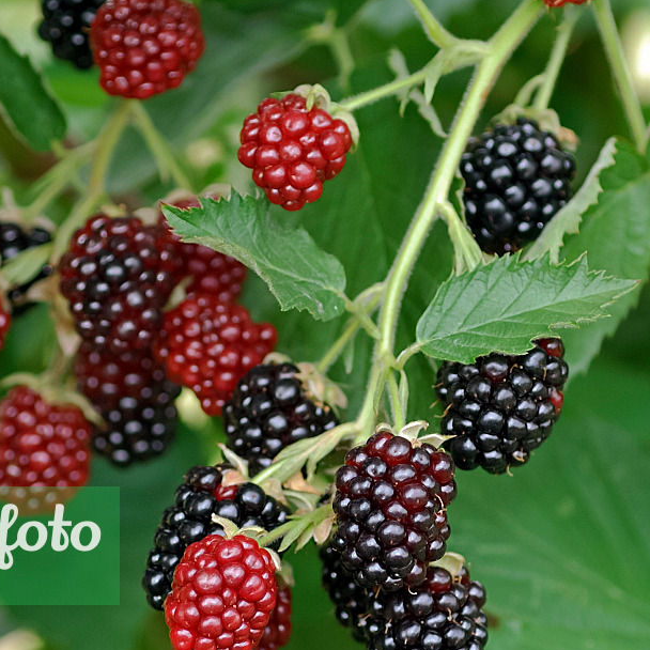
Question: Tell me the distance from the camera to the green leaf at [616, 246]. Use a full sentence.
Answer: The green leaf at [616, 246] appears at a camera distance of 292 millimetres.

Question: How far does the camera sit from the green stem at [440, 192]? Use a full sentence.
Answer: From the viewpoint of this photo, the green stem at [440, 192] is 260 millimetres away.

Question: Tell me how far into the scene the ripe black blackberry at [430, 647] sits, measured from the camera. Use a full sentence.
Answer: The ripe black blackberry at [430, 647] is at a depth of 248 millimetres.

